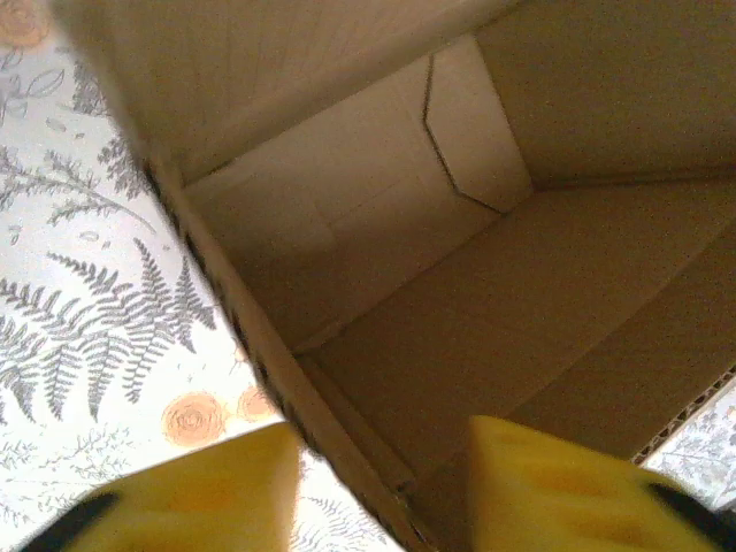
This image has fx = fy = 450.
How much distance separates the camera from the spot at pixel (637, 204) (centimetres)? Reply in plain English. Its depth is about 22.6 cm.
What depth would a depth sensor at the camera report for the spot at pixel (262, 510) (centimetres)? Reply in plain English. Somewhere near 6.6 cm.
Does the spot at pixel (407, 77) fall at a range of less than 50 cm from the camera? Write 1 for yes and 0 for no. 1
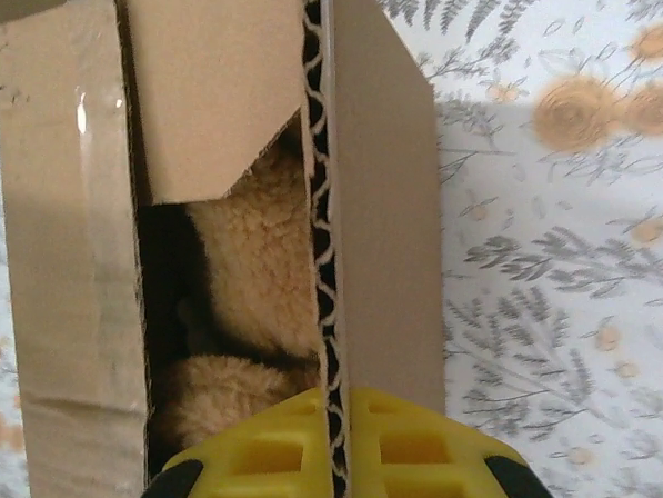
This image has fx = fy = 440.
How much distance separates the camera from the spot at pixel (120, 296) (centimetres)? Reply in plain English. Its depth is about 14.0 cm.
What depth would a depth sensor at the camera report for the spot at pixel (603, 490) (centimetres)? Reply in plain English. Somewhere near 23.3 cm.
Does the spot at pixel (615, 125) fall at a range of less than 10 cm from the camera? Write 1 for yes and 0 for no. 0
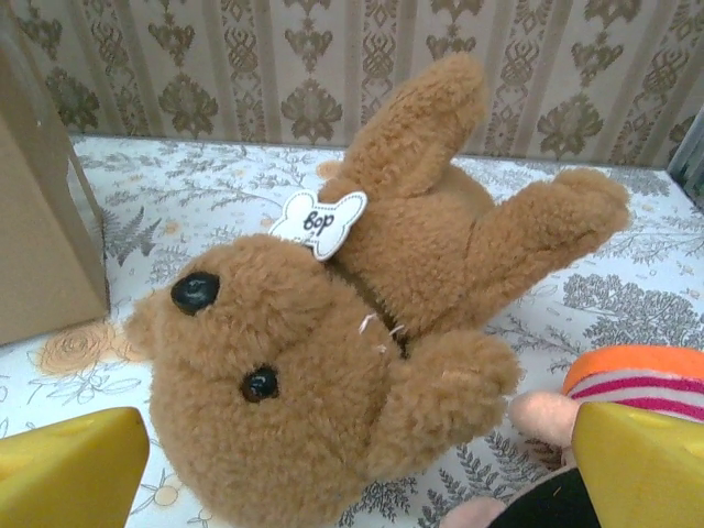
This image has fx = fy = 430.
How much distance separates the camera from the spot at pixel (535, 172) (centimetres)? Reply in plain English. Its depth is about 43.9 cm.
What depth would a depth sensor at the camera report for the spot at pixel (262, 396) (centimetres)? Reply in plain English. Somewhere near 14.9 cm.
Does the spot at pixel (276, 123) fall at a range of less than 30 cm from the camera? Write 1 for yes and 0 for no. 0
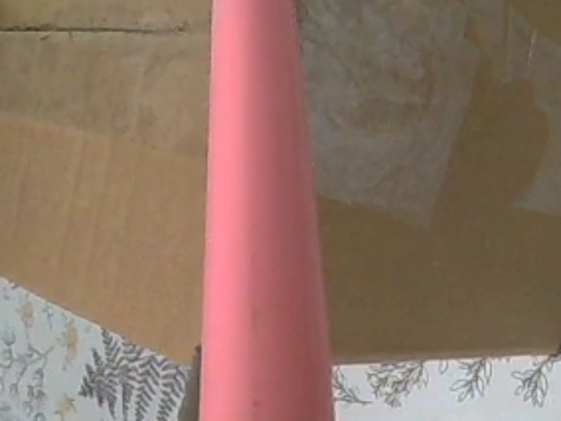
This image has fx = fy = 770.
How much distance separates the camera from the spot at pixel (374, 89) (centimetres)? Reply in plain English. Its depth is about 17.4 cm.
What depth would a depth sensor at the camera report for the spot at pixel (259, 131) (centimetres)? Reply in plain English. Somewhere near 8.1 cm.
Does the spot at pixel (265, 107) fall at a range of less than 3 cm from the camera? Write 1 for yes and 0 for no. 0
